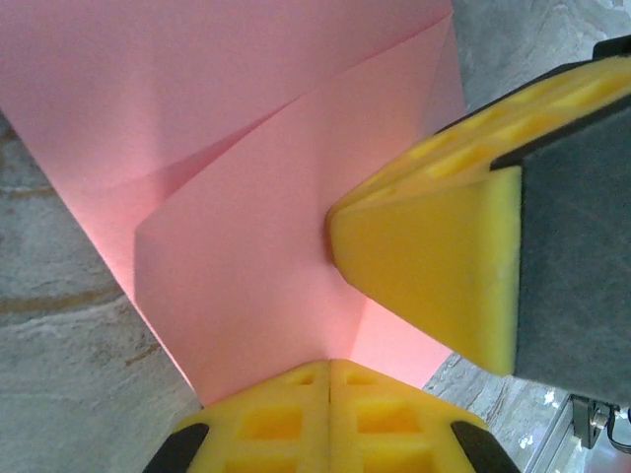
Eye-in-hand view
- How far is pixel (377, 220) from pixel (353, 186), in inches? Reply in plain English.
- Measured in 3D, the distance from pixel (377, 220) to pixel (353, 186) is 0.8in.
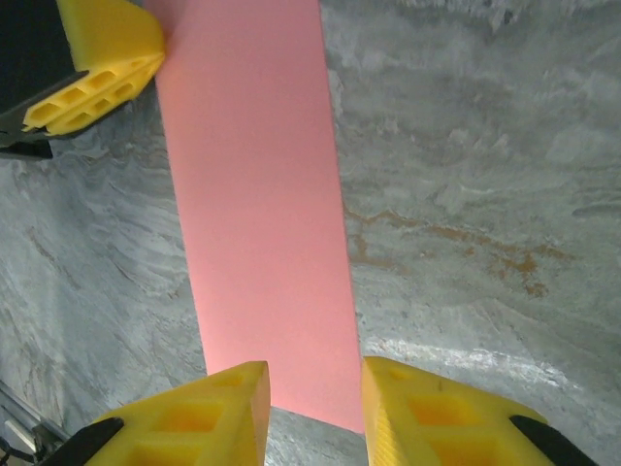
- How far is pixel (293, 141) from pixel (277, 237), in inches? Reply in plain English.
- Measured in 3D, the distance from pixel (293, 141) to pixel (277, 237) is 1.6in.
